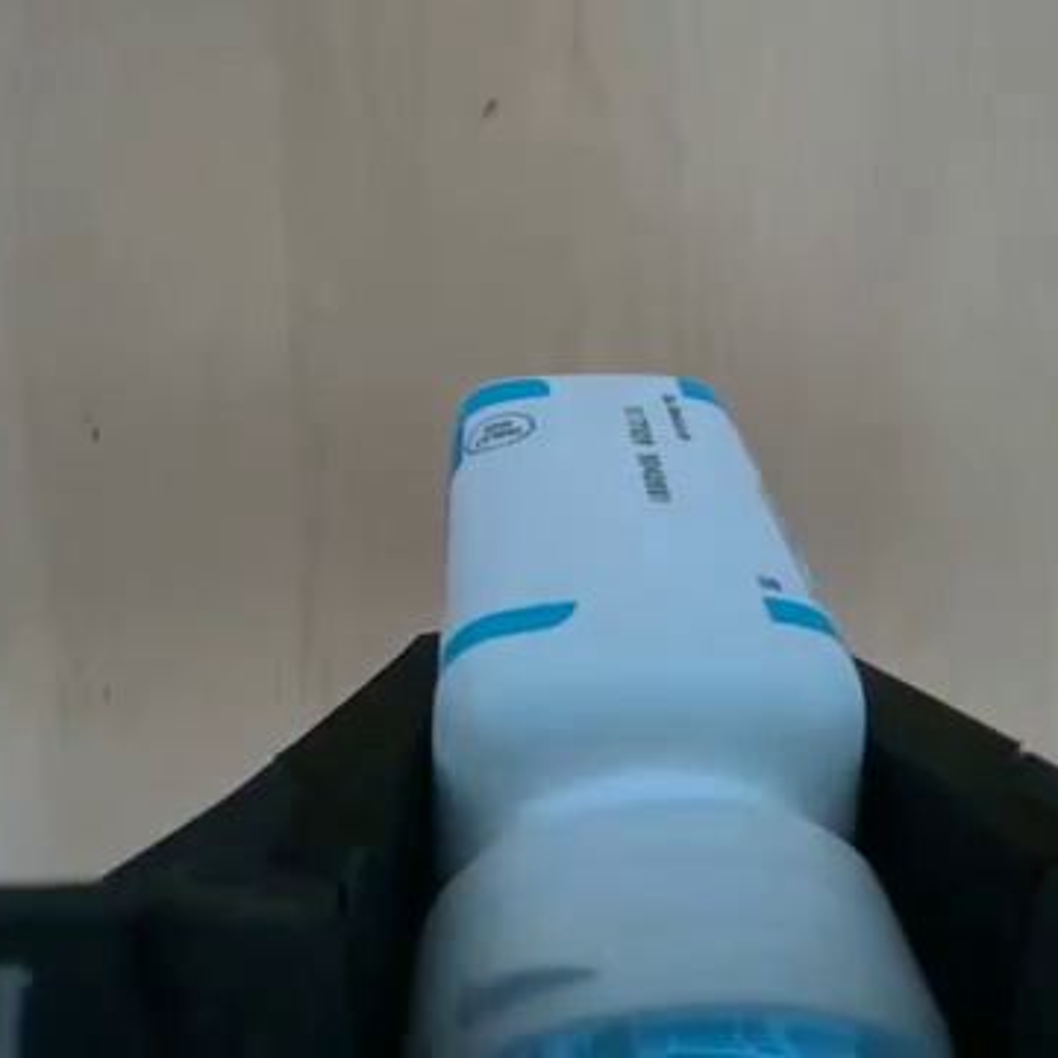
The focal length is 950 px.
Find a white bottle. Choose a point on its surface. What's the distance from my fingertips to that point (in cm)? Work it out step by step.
Where the fingertips would meet: at (614, 686), depth ≈ 10.9 cm
White bottle: at (659, 924), depth ≈ 5.9 cm
Ahead = object depth - fingertip depth = 5.9 - 10.9 = -5.0 cm
Right of the fingertips ≈ -0.2 cm
Down from the fingertips ≈ 0.6 cm
Straight-line distance = √(ahead² + right² + down²) = √((-5.0)² + (-0.2)² + 0.6²) = 5.0 cm
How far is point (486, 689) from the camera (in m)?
0.07
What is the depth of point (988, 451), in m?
0.15
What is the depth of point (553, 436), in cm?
10.2
